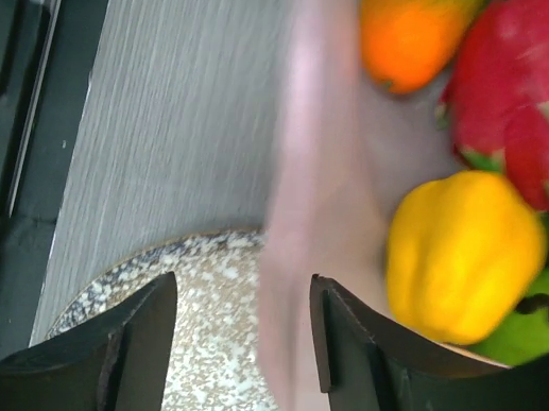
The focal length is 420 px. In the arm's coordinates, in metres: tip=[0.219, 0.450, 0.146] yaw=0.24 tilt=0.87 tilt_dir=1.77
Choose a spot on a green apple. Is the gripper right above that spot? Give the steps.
Green apple: pixel (538, 320)
Going straight down, the gripper lands at: (239, 263)
Offset right in the picture ≈ 0.149 m
Offset up in the picture ≈ -0.023 m
Picture right, in the arm's axes = (cos(yaw), sin(yaw)) = (cos(0.24), sin(0.24)) = (0.971, 0.238)
Picture up, in the arm's axes = (-sin(yaw), cos(yaw)) = (-0.238, 0.971)
Move = offset right × picture right + offset up × picture up = 0.149 × (0.971, 0.238) + (-0.023) × (-0.238, 0.971) = (0.150, 0.013) m
Target = tip + move = (0.219, 0.450) + (0.150, 0.013) = (0.369, 0.463) m
Distance to move = √(0.150² + 0.013²) = 0.151 m
Lined up (within 0.02 m)? 0.151 ≥ 0.02, so no
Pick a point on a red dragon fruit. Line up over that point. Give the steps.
Red dragon fruit: pixel (517, 97)
Going straight down, the gripper lands at: (239, 263)
Offset right in the picture ≈ 0.126 m
Offset up in the picture ≈ 0.083 m
Picture right, in the arm's axes = (cos(yaw), sin(yaw)) = (cos(0.24), sin(0.24)) = (0.971, 0.238)
Picture up, in the arm's axes = (-sin(yaw), cos(yaw)) = (-0.238, 0.971)
Move = offset right × picture right + offset up × picture up = 0.126 × (0.971, 0.238) + 0.083 × (-0.238, 0.971) = (0.103, 0.111) m
Target = tip + move = (0.219, 0.450) + (0.103, 0.111) = (0.322, 0.561) m
Distance to move = √(0.103² + 0.111²) = 0.151 m
Lined up before the move (within 0.02 m)? 0.151 ≥ 0.02, so no
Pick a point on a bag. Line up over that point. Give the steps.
Bag: pixel (356, 147)
Going straight down, the gripper lands at: (239, 263)
Offset right in the picture ≈ 0.077 m
Offset up in the picture ≈ 0.077 m
Picture right, in the arm's axes = (cos(yaw), sin(yaw)) = (cos(0.24), sin(0.24)) = (0.971, 0.238)
Picture up, in the arm's axes = (-sin(yaw), cos(yaw)) = (-0.238, 0.971)
Move = offset right × picture right + offset up × picture up = 0.077 × (0.971, 0.238) + 0.077 × (-0.238, 0.971) = (0.056, 0.093) m
Target = tip + move = (0.219, 0.450) + (0.056, 0.093) = (0.275, 0.543) m
Distance to move = √(0.056² + 0.093²) = 0.109 m
Lined up before the move (within 0.02 m)? 0.109 ≥ 0.02, so no
